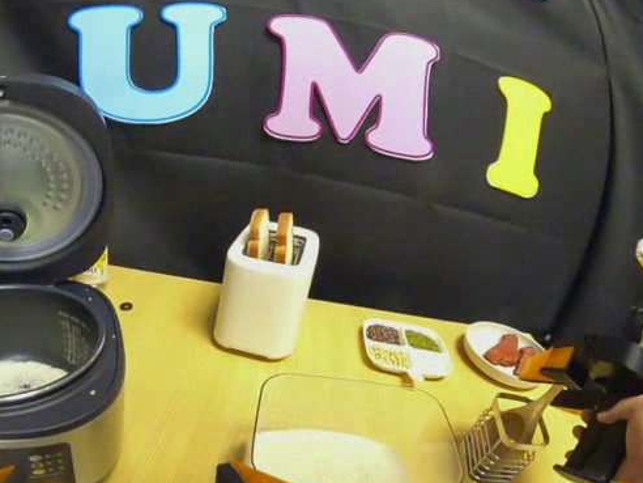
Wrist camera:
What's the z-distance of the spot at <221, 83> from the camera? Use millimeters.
771 mm
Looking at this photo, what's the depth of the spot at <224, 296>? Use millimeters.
581 mm
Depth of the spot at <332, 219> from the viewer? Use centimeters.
87.6 cm
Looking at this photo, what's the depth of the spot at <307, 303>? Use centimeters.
81.3 cm
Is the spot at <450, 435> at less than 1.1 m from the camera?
yes
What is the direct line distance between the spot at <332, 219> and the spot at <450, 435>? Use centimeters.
53.6 cm
